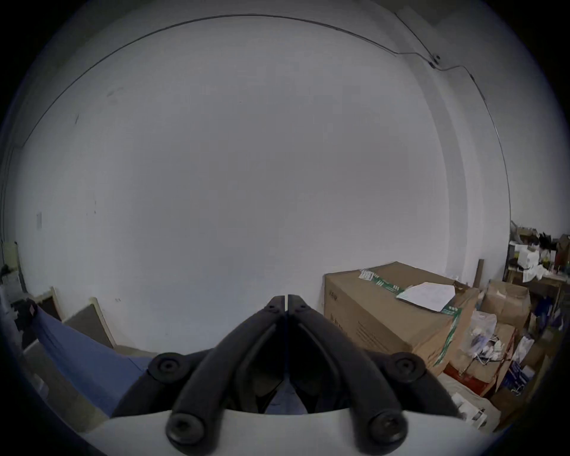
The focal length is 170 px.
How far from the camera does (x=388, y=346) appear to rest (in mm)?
362

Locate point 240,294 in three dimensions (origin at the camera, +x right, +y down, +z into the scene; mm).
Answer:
(-222, 330, 784)

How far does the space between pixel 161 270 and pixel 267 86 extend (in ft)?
3.748

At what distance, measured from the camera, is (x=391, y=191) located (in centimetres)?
91.6

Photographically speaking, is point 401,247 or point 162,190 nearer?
point 162,190

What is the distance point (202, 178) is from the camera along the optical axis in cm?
71.1

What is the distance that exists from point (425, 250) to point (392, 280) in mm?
642

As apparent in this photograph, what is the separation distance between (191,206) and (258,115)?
1.854ft

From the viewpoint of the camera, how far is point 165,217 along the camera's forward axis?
68.4 centimetres

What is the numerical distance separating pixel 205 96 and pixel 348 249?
3.833 ft

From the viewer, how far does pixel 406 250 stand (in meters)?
0.978

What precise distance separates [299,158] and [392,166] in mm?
636

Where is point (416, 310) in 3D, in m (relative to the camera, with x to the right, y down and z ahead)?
(0.457, 0.288, 0.425)

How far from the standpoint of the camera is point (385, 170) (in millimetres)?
895

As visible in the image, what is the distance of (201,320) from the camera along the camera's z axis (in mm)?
745

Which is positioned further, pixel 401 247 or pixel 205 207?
pixel 401 247

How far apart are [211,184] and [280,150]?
1.219 feet

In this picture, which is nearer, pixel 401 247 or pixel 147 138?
pixel 147 138

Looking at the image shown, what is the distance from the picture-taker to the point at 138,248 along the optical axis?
2.150 feet

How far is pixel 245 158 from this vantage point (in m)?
0.745

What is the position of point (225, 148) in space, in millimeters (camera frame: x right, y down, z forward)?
(-286, -382, 723)
